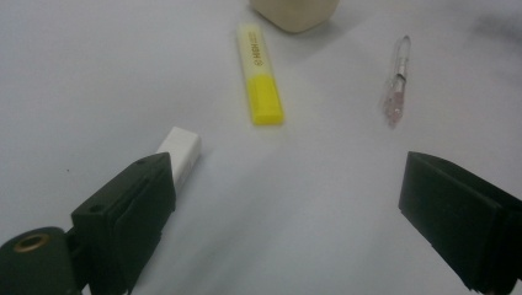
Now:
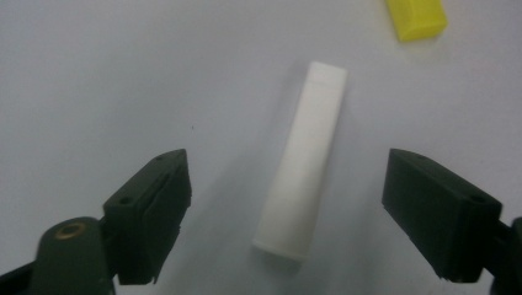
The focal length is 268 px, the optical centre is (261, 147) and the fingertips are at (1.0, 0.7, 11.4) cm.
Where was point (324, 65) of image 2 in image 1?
[181, 130]
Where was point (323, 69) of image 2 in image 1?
[180, 132]
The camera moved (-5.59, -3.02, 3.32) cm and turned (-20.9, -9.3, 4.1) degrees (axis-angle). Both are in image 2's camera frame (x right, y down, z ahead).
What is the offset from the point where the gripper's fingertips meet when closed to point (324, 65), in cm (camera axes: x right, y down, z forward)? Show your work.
Same point in image 1: (181, 130)
Lens distortion: small
Without the rotation = (181, 130) rotated by (20.9, 9.3, -4.1) degrees = (217, 32)
Parallax in x = 217 - 324 = -107 px
Pixels from centre = 217 - 261 = -44 px
Depth = (focal length * move right - pixels from centre * move ahead) / parallax = (268 * (-5.59) - (-44) * 3.32) / (-107) = (-1498.12 - (-146.08)) / (-107) = -1352.04 / (-107) = 12.6 cm
Right of the camera = (x - centre x) * depth / focal length = (324 - 261) * 12.6 / 268 = 3.0 cm
Down from the camera = (y - centre y) * depth / focal length = (65 - 147) * 12.6 / 268 = -3.9 cm
Offset = (right, down, depth) - fingertips = (3.0, -3.9, 12.6) - (1.0, 0.7, 11.4) = (2.0, -4.6, 1.2) cm
Between the fingers? no
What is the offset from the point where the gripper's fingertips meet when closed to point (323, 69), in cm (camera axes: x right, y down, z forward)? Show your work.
Same point in image 1: (180, 132)
Lens distortion: small
Without the rotation = (180, 132) rotated by (20.9, 9.3, -4.1) degrees = (217, 34)
Parallax in x = 217 - 323 = -106 px
Pixels from centre = 217 - 261 = -44 px
Depth = (focal length * move right - pixels from centre * move ahead) / parallax = (268 * (-5.59) - (-44) * 3.32) / (-106) = (-1498.12 - (-146.08)) / (-106) = -1352.04 / (-106) = 12.8 cm
Right of the camera = (x - centre x) * depth / focal length = (323 - 261) * 12.8 / 268 = 3.0 cm
Down from the camera = (y - centre y) * depth / focal length = (69 - 147) * 12.8 / 268 = -3.7 cm
Offset = (right, down, depth) - fingertips = (3.0, -3.7, 12.8) - (1.0, 0.7, 11.4) = (2.0, -4.4, 1.4) cm
Between the fingers? no
